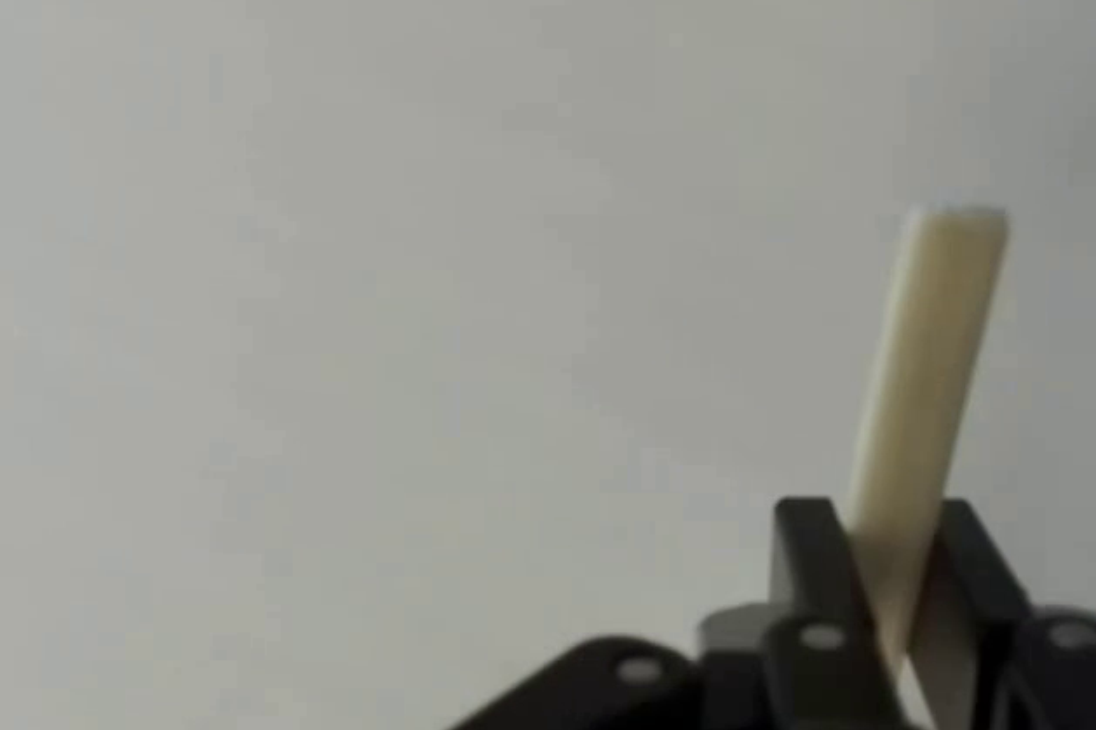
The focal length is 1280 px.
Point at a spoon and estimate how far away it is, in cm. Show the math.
Pixel: (929, 366)
Opposite edges: (864, 419), (955, 442)
Size in pixels = √((955 − 864)² + (442 − 419)²) = 94 px
True size ≈ 1.1 cm
Distance = focal length × true size ÷ size in pixels = 1280 × 1.1 ÷ 94 = 15.0 cm
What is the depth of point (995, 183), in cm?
19.8
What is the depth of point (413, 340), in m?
0.223
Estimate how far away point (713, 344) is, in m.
0.212
